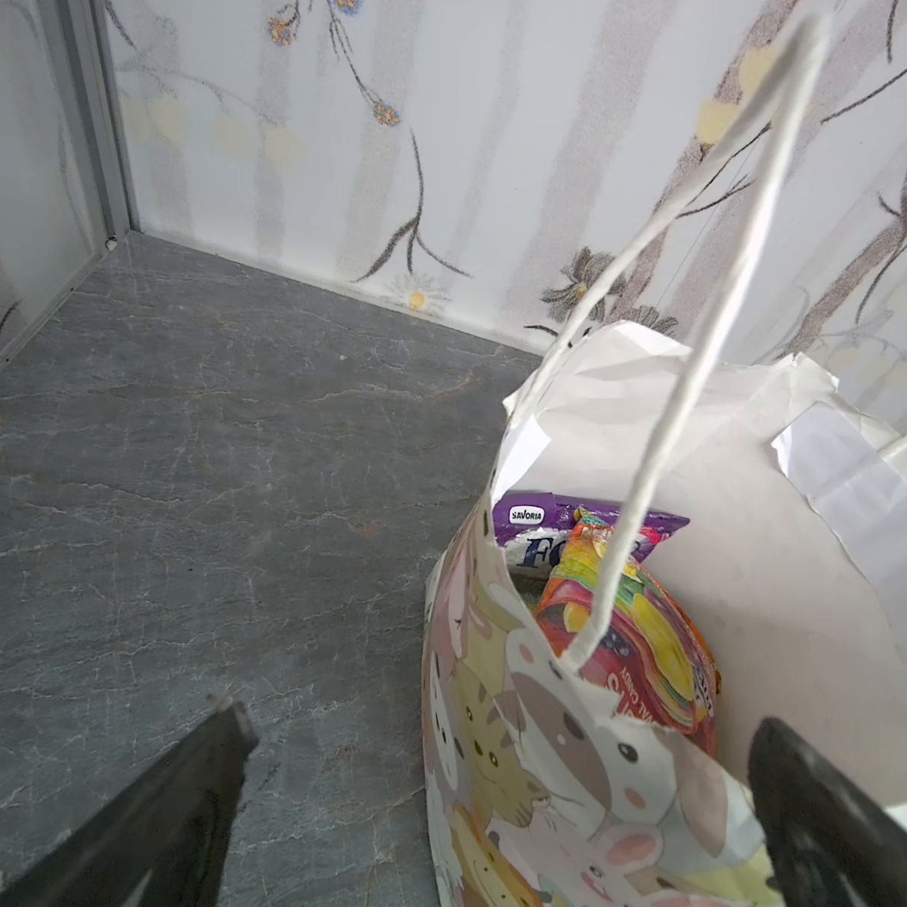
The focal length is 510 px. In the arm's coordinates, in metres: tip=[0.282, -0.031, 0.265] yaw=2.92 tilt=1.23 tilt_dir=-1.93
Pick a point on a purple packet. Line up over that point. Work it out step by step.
Purple packet: pixel (533, 515)
Where the gripper would land: (324, 874)
Offset right in the picture ≈ 0.067 m
Offset up in the picture ≈ 0.138 m
Picture right, in the arm's axes = (cos(yaw), sin(yaw)) = (cos(2.92), sin(2.92)) = (-0.976, 0.220)
Picture up, in the arm's axes = (-sin(yaw), cos(yaw)) = (-0.220, -0.976)
Move = offset right · picture right + offset up · picture up = 0.067 · (-0.976, 0.220) + 0.138 · (-0.220, -0.976) = (-0.096, -0.120) m
Target = tip + move = (0.282, -0.031) + (-0.096, -0.120) = (0.186, -0.151) m
Distance to move = √((-0.096)² + (-0.120)²) = 0.154 m
Lined up already (within 0.02 m)? 0.154 ≥ 0.02, so no
